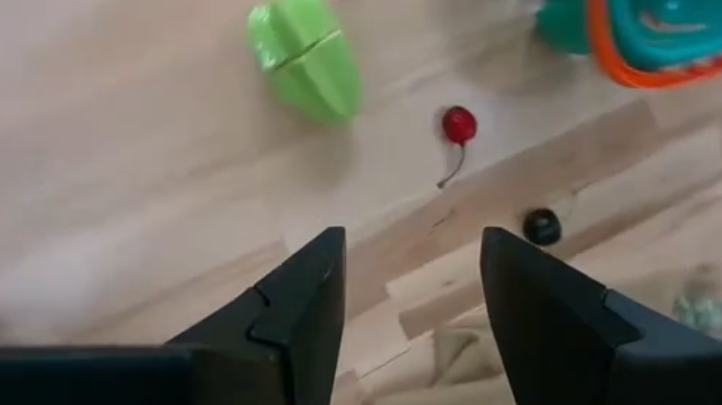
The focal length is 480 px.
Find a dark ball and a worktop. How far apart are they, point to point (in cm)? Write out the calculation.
Dark ball: pixel (540, 224), depth ≈ 32.0 cm
Worktop: pixel (97, 195), depth ≈ 28.1 cm
Offset across the image ≈ 27.6 cm
Depth offset = 32.0 - 28.1 = 3.9 cm
Straight-line distance = √(offset across the image² + depth offset²) = √(27.6² + 3.9²) = 27.9 cm
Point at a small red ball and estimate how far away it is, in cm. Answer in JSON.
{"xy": [460, 122], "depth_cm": 30.2}
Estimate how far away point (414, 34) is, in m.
0.306
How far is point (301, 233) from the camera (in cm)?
30.7
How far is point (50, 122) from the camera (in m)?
0.273
